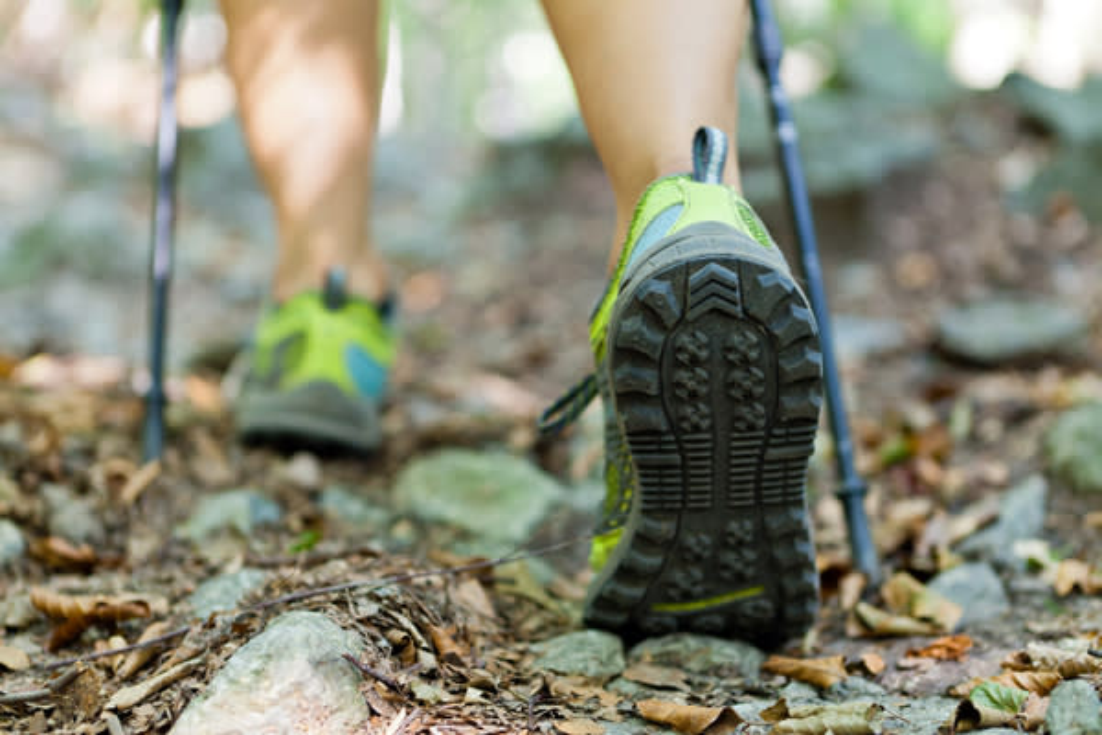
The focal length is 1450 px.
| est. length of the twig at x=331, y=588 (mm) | 281 |
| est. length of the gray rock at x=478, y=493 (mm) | 113 |
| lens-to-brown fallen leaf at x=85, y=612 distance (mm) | 732 |
